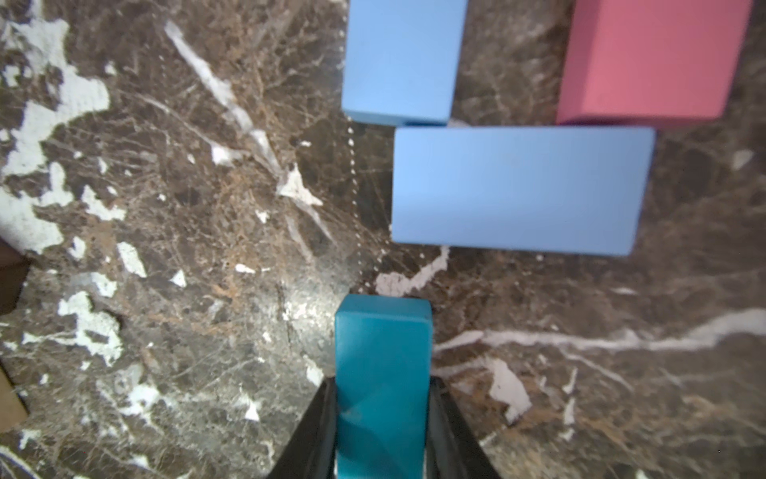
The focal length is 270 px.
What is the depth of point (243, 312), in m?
0.105
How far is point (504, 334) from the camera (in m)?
0.091
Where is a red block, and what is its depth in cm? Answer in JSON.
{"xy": [652, 54], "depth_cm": 5.9}
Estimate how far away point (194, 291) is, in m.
0.107
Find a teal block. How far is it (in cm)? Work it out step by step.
Position in the image: (384, 328)
Opposite edges: (337, 386), (428, 386)
Size in the image = 428 − 337 = 91 px
Real size ≈ 2.9 cm
Depth = focal length × real size / size in the image = 270 × 2.9 / 91 = 8.6 cm
